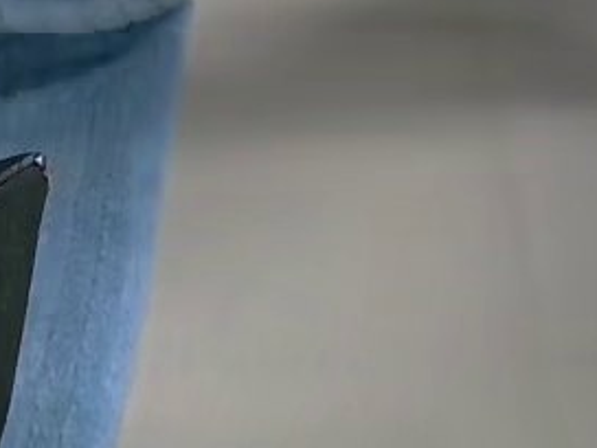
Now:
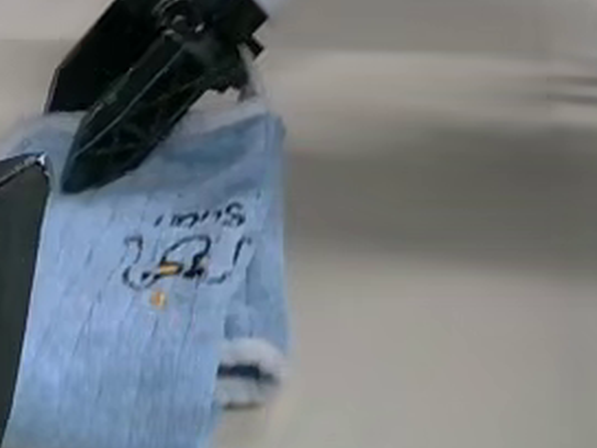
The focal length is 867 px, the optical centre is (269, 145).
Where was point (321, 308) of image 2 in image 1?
[239, 177]
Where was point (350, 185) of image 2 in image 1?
[258, 46]
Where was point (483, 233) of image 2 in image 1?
[400, 72]
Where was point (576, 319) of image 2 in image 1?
[501, 143]
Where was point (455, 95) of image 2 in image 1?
out of view
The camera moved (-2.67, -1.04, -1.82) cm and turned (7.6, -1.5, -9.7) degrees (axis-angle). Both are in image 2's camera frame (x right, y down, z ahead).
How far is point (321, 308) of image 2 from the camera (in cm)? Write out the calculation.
Match in image 1: (239, 177)
Lens distortion: small
Corrected for the turn = (239, 177) rotated by (-7.6, 1.5, 9.7) degrees = (247, 289)
Disparity in x = 247 - 321 = -74 px
Pixels from centre = 247 - 269 = -22 px
Depth = (focal length · move right - pixels from centre · move ahead) / disparity = (867 · (-2.67) - (-22) · (-1.82)) / (-74) = (-2314.89 - 40.04) / (-74) = -2354.93 / (-74) = 31.8 cm
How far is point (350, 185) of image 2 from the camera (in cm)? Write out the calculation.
Match in image 1: (258, 46)
Lens distortion: small
Corrected for the turn = (258, 46) rotated by (-7.6, 1.5, 9.7) degrees = (288, 162)
Disparity in x = 288 - 350 = -62 px
Pixels from centre = 288 - 269 = 19 px
Depth = (focal length · move right - pixels from centre · move ahead) / disparity = (867 · (-2.67) - 19 · (-1.82)) / (-62) = (-2314.89 - (-34.58)) / (-62) = -2280.31 / (-62) = 36.8 cm
